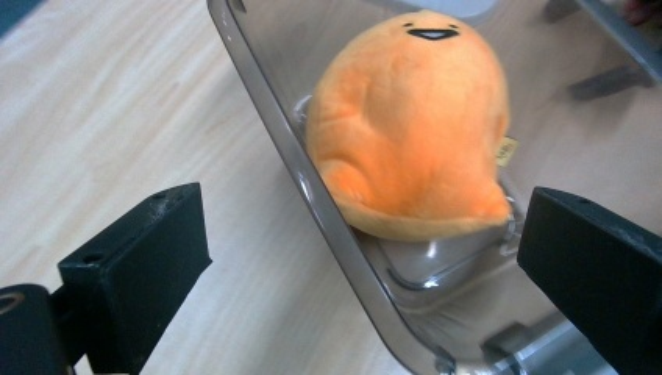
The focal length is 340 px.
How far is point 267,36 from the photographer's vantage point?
0.323 m

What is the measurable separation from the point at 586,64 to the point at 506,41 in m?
0.069

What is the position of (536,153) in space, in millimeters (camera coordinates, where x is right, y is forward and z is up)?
(165, 271, 27)

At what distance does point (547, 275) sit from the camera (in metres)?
0.086

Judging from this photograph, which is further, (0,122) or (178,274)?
(0,122)

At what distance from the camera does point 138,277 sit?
67 millimetres

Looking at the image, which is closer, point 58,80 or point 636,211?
point 636,211

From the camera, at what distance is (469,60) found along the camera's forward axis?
0.582 ft

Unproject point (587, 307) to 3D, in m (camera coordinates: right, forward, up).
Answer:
(0.057, 0.074, -0.026)

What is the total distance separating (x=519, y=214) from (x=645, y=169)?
0.108 metres

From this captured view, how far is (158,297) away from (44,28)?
41.4cm

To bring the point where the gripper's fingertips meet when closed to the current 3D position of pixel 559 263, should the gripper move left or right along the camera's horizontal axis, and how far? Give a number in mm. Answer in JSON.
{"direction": "right", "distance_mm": 46}

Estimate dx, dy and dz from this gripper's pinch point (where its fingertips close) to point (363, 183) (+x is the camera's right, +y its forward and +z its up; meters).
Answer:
(0.007, 0.068, 0.010)

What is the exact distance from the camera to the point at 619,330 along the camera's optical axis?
0.067 metres

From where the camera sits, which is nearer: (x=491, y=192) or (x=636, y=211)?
(x=491, y=192)

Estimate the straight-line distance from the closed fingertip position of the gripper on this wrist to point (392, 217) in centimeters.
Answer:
7.5

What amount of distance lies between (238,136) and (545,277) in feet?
0.836

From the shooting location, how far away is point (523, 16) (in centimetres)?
31.3

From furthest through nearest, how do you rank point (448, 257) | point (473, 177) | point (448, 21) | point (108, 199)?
point (108, 199) → point (448, 257) → point (448, 21) → point (473, 177)

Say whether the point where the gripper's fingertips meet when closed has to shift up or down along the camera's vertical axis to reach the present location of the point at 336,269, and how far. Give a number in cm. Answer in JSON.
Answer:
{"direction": "down", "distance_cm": 5.3}

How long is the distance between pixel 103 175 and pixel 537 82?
382 mm

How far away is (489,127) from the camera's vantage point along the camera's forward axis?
0.179 m

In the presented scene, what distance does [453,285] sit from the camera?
0.244 m

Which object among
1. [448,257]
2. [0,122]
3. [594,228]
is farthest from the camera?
[0,122]

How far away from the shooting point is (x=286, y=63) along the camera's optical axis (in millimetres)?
312

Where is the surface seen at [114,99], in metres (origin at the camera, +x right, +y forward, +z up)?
(-0.201, 0.312, 0.082)

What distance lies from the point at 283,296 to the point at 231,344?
4.9cm
